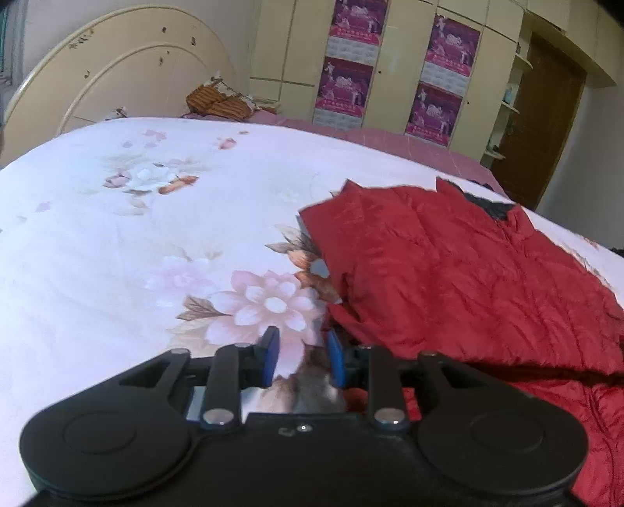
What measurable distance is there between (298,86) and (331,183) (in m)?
2.145

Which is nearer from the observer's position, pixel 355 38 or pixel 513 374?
pixel 513 374

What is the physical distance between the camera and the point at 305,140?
436 millimetres

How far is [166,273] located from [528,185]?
3.527 meters

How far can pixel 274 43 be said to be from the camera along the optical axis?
1.803m

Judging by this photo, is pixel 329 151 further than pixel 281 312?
Yes

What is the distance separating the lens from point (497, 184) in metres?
1.416

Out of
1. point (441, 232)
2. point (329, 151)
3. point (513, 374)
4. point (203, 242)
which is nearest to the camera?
point (513, 374)

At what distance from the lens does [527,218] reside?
355 millimetres

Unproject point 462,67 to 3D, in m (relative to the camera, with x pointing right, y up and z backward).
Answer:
(1.221, 1.528, -1.625)

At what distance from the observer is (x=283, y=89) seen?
2.060m

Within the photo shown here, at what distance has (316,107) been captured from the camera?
211.6 cm

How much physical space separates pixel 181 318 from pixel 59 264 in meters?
0.123

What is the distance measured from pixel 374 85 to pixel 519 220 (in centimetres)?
206.5

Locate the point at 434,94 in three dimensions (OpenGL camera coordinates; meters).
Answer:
(1.015, 1.337, -1.837)

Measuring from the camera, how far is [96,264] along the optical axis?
177 millimetres

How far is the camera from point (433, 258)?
0.209 m

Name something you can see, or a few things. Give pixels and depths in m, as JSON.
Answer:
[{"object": "white flowery bedspread", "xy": [155, 234], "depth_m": 0.216}, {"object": "cream round headboard", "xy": [117, 74], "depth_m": 0.752}]
